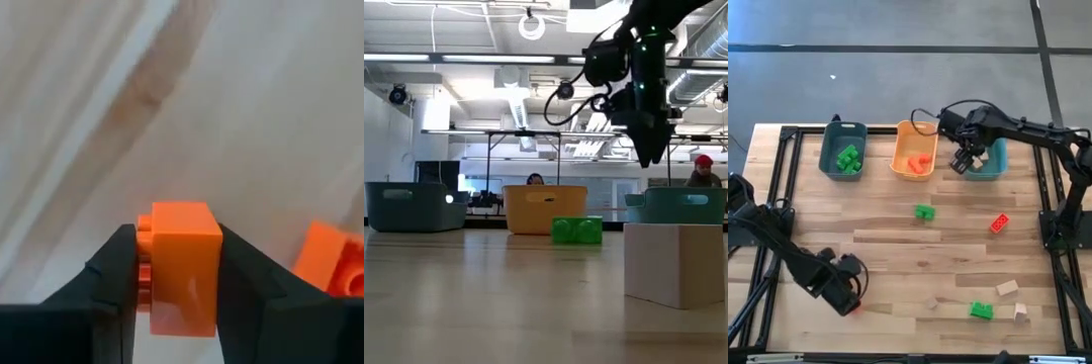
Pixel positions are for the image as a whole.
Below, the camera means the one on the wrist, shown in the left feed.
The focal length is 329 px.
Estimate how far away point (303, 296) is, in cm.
6.3
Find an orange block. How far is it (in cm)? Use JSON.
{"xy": [179, 265], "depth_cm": 8.7}
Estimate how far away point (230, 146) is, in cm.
12.6
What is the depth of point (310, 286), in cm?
6.8
